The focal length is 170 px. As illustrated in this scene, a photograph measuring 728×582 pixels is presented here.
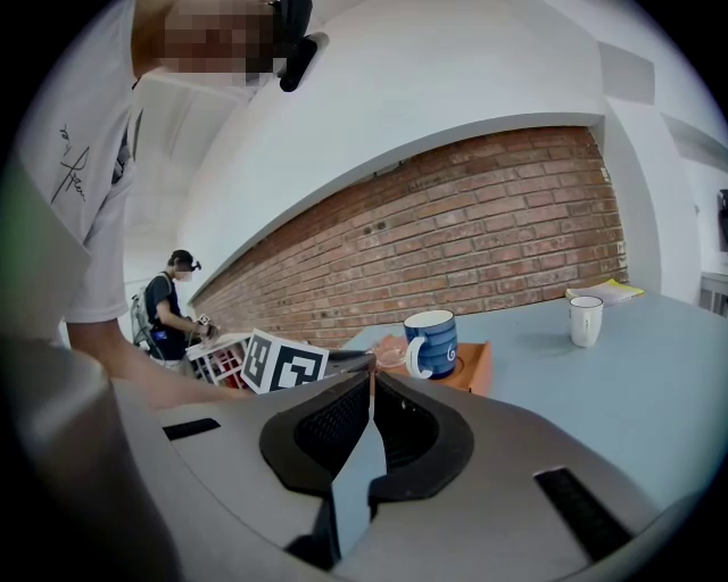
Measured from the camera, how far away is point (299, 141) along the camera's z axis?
2.181ft

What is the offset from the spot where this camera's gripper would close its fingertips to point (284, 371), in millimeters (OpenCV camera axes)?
(-81, 29, 50)

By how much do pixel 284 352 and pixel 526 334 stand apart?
0.545 meters

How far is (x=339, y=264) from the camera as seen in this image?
0.851 m

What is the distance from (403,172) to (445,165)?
0.173 metres

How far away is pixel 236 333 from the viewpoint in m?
1.564

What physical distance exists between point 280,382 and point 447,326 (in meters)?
0.209

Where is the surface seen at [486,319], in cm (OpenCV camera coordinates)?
(40.4, 10.2, 53.7)

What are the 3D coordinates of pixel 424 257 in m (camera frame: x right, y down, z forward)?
(0.215, -0.134, 0.670)

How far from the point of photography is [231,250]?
3.670 ft

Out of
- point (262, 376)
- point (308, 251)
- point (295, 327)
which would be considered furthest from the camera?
point (295, 327)

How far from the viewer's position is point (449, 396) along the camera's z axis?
75mm

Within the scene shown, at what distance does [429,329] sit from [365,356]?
0.423 ft

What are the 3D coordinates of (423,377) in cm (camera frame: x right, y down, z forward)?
(7.2, 11.9, 21.6)

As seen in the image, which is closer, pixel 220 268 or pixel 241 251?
pixel 241 251

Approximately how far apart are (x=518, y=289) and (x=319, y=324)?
99.9 cm

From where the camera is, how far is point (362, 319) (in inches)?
33.62

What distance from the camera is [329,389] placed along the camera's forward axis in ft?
0.271

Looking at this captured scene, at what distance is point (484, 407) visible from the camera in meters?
0.062

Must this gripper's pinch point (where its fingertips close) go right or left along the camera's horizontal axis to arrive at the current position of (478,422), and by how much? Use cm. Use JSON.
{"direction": "right", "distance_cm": 5.0}

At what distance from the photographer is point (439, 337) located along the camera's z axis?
0.705ft

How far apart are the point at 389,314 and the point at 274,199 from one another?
853mm

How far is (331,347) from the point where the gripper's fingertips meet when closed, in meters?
0.952

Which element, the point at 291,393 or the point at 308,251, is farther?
the point at 308,251

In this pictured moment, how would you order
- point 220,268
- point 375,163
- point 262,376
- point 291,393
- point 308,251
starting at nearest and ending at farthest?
point 291,393 → point 262,376 → point 375,163 → point 308,251 → point 220,268

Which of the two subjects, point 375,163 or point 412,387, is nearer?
point 412,387

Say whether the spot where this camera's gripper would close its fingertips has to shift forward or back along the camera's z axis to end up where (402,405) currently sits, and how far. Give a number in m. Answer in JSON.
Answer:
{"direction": "back", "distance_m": 0.031}
